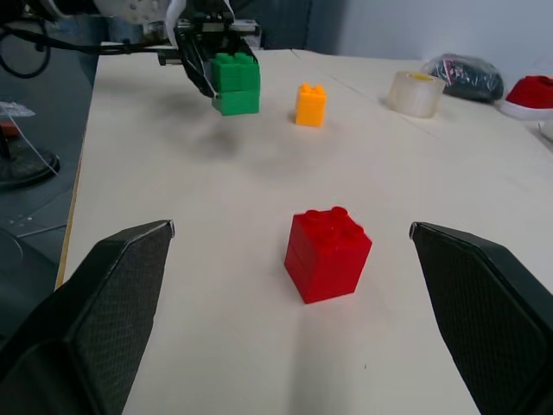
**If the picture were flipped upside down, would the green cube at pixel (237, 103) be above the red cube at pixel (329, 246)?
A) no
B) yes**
A) no

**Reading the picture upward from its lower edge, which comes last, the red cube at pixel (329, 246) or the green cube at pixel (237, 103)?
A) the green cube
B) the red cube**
A) the green cube

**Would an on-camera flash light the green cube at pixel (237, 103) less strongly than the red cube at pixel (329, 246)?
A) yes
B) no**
A) yes

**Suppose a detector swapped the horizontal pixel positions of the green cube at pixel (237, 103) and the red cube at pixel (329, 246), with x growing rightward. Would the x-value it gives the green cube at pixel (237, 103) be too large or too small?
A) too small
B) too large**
B) too large

